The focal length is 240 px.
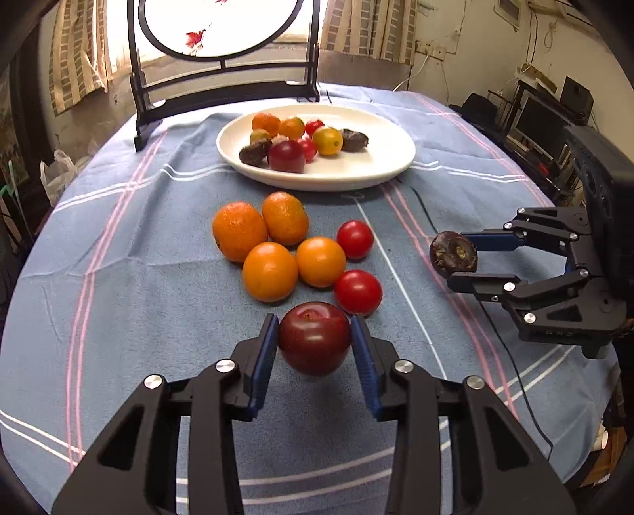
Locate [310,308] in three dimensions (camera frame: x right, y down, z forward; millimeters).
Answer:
(-2, 24, 120)

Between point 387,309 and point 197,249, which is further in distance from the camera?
point 197,249

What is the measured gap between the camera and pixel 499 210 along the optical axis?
0.869 feet

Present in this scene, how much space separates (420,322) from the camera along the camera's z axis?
6.37 inches

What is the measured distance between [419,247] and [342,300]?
0.104 metres

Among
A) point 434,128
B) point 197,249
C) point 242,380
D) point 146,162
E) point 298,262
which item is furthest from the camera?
point 434,128

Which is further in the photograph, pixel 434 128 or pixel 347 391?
pixel 434 128

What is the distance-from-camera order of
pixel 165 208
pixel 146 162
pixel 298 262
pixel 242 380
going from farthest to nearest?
1. pixel 146 162
2. pixel 165 208
3. pixel 298 262
4. pixel 242 380

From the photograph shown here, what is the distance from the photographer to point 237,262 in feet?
0.565

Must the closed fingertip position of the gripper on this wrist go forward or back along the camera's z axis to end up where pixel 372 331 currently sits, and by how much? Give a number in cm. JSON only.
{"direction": "forward", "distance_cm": 2.6}

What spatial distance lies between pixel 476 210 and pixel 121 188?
18.39 inches

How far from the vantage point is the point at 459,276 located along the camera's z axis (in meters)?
0.148

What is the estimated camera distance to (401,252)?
205 millimetres

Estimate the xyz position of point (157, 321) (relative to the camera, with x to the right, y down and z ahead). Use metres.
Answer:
(-0.113, 0.044, 0.146)

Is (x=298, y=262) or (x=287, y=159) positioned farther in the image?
(x=287, y=159)

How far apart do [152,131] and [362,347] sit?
1.740 ft

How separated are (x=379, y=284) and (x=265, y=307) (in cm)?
7.8

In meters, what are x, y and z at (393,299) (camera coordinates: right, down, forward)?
(0.060, 0.029, 0.174)

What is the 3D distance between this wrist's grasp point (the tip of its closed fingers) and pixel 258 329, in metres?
0.044

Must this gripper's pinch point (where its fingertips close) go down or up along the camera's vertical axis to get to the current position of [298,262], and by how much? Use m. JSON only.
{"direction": "up", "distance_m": 0.034}

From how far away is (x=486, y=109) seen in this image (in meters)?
0.844

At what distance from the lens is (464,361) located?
140 mm

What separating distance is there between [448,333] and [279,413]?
130 mm

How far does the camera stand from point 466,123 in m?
0.483

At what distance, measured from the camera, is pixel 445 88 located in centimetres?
96.2

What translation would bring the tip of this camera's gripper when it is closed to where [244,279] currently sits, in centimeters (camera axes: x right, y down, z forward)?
(-4.4, -2.3, 2.2)

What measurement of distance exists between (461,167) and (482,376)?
33.6 centimetres
